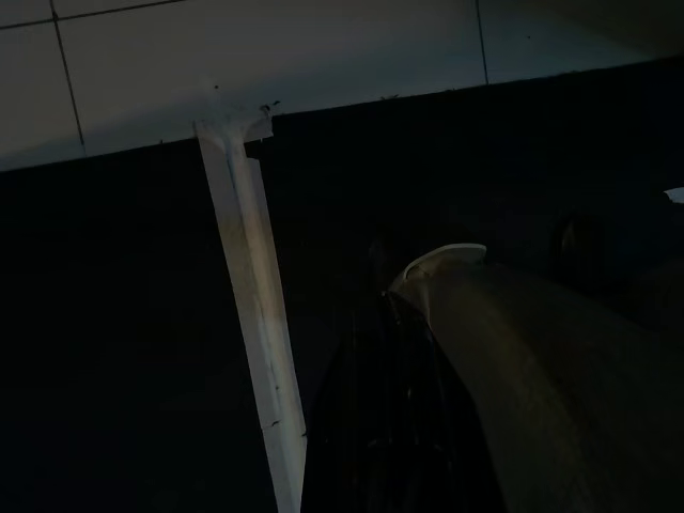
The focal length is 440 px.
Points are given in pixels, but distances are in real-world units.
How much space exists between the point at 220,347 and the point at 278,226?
184 millimetres

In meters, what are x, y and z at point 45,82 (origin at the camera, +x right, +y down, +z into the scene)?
(-0.386, -0.219, 0.547)

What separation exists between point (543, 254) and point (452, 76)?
0.892 feet

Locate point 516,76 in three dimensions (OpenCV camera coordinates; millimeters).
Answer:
(231, -240, 580)

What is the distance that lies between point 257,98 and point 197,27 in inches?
4.64

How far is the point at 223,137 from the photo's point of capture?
561 mm

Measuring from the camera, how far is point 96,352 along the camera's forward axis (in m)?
0.579

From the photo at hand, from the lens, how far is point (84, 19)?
1.783 ft

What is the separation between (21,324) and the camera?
572 millimetres

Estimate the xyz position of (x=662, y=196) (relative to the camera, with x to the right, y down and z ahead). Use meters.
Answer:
(0.440, -0.080, 0.593)

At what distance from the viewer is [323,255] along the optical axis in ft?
1.898

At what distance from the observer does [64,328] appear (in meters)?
0.574

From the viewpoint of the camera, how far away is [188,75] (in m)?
0.553

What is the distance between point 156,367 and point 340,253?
295 mm

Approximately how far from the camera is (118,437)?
591 millimetres

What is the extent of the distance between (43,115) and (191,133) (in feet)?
0.625

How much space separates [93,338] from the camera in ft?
1.893

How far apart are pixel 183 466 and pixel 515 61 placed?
0.722 m
